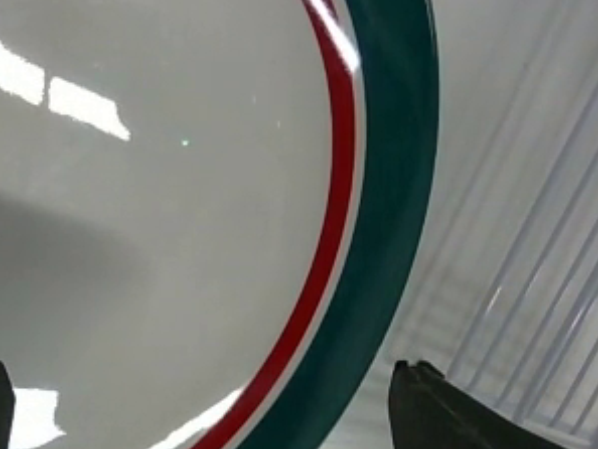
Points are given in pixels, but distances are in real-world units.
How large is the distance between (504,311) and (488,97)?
99mm

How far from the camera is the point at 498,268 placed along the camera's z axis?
12.33 inches

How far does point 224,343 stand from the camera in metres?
0.211

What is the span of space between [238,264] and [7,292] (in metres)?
0.065

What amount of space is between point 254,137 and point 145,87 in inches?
1.42

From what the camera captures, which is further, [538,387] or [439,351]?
[538,387]

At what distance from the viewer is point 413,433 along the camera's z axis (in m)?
0.131

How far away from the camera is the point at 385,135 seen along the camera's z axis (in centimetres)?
21.6

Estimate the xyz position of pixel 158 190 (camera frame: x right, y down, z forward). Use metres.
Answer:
(-0.033, -0.008, 0.183)

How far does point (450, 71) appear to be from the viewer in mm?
252

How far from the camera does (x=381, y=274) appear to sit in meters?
0.231

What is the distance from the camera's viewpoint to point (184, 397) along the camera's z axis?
0.205m

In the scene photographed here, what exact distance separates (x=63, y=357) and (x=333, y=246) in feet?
0.271

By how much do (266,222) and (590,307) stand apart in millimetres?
225

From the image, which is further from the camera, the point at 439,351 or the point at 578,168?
the point at 578,168

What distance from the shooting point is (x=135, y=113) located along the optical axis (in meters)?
0.173

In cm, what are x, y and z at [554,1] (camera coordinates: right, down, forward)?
(8.6, -7.5, 28.2)

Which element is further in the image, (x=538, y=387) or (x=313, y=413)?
(x=538, y=387)

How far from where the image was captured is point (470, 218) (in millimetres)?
287

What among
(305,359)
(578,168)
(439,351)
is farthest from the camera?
(578,168)

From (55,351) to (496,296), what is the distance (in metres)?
0.197

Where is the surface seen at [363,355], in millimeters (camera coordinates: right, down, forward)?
(19, 39, 233)

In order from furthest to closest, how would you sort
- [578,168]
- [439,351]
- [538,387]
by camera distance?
[538,387]
[578,168]
[439,351]
